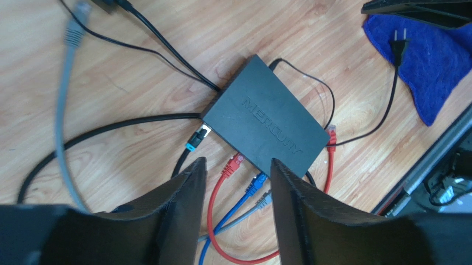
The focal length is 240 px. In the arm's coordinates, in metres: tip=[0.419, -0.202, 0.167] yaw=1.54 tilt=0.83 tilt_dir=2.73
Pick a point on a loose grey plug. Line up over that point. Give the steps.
Loose grey plug: at (75, 28)
Spot straight below the gripper: (195, 138)
Gap right in the picture ≈ -0.111 m
Gap up in the picture ≈ 0.109 m
Picture right, in the arm's axes = (cos(yaw), sin(yaw)) = (cos(1.54), sin(1.54)) = (0.031, 1.000)
Picture up, in the arm's axes = (-sin(yaw), cos(yaw)) = (-1.000, 0.031)
Move = gap right × picture right + gap up × picture up = -0.111 × (0.031, 1.000) + 0.109 × (-1.000, 0.031) = (-0.112, -0.108) m
Goal = tip + move = (0.419, -0.202) + (-0.112, -0.108) = (0.307, -0.310) m
Distance to move = √((-0.112)² + (-0.108)²) = 0.156 m
Lined up before moving (within 0.02 m)? 0.156 ≥ 0.02, so no
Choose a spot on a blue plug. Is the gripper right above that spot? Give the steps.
Blue plug: at (258, 180)
Spot straight below the gripper: (195, 138)
Gap right in the picture ≈ 0.082 m
Gap up in the picture ≈ -0.059 m
Picture right, in the arm's axes = (cos(yaw), sin(yaw)) = (cos(1.54), sin(1.54)) = (0.031, 1.000)
Picture up, in the arm's axes = (-sin(yaw), cos(yaw)) = (-1.000, 0.031)
Move = gap right × picture right + gap up × picture up = 0.082 × (0.031, 1.000) + (-0.059) × (-1.000, 0.031) = (0.062, 0.080) m
Goal = tip + move = (0.419, -0.202) + (0.062, 0.080) = (0.481, -0.122) m
Distance to move = √(0.062² + 0.080²) = 0.101 m
Lined up (within 0.02 m)? 0.101 ≥ 0.02, so no
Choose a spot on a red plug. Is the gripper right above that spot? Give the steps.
Red plug: at (235, 162)
Spot straight below the gripper: (195, 138)
Gap right in the picture ≈ 0.049 m
Gap up in the picture ≈ -0.032 m
Picture right, in the arm's axes = (cos(yaw), sin(yaw)) = (cos(1.54), sin(1.54)) = (0.031, 1.000)
Picture up, in the arm's axes = (-sin(yaw), cos(yaw)) = (-1.000, 0.031)
Move = gap right × picture right + gap up × picture up = 0.049 × (0.031, 1.000) + (-0.032) × (-1.000, 0.031) = (0.034, 0.048) m
Goal = tip + move = (0.419, -0.202) + (0.034, 0.048) = (0.453, -0.154) m
Distance to move = √(0.034² + 0.048²) = 0.059 m
Lined up (within 0.02 m)? 0.059 ≥ 0.02, so no
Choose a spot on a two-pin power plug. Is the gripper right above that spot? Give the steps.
Two-pin power plug: at (400, 41)
Spot straight below the gripper: (195, 138)
Gap right in the picture ≈ 0.340 m
Gap up in the picture ≈ 0.147 m
Picture right, in the arm's axes = (cos(yaw), sin(yaw)) = (cos(1.54), sin(1.54)) = (0.031, 1.000)
Picture up, in the arm's axes = (-sin(yaw), cos(yaw)) = (-1.000, 0.031)
Move = gap right × picture right + gap up × picture up = 0.340 × (0.031, 1.000) + 0.147 × (-1.000, 0.031) = (-0.136, 0.345) m
Goal = tip + move = (0.419, -0.202) + (-0.136, 0.345) = (0.283, 0.143) m
Distance to move = √((-0.136)² + 0.345²) = 0.371 m
Lined up (within 0.02 m)? 0.371 ≥ 0.02, so no
